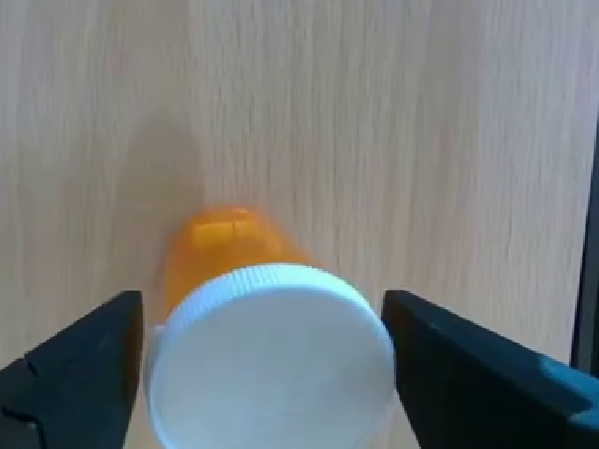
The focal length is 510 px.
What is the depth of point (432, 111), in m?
0.15
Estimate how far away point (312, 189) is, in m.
0.15
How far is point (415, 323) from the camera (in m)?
0.09
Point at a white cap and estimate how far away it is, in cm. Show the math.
Location: (268, 364)
Endpoints: (147, 377), (393, 377)
Span in pixels = 393 - 147 = 246 px
True span ≈ 4.3 cm
Distance from the camera = focal length * true span / span in pixels = 510 * 4.3 / 246 = 8.9 cm
